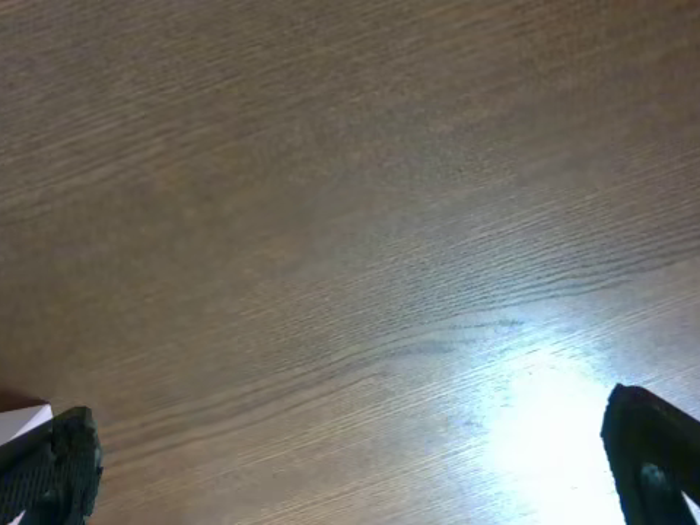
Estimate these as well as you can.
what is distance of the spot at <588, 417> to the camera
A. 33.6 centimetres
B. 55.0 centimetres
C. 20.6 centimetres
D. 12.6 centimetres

A

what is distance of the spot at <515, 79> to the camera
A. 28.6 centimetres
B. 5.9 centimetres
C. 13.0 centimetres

A

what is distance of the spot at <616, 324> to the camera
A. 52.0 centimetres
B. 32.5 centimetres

B

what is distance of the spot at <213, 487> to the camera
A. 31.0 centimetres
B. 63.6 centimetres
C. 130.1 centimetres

A

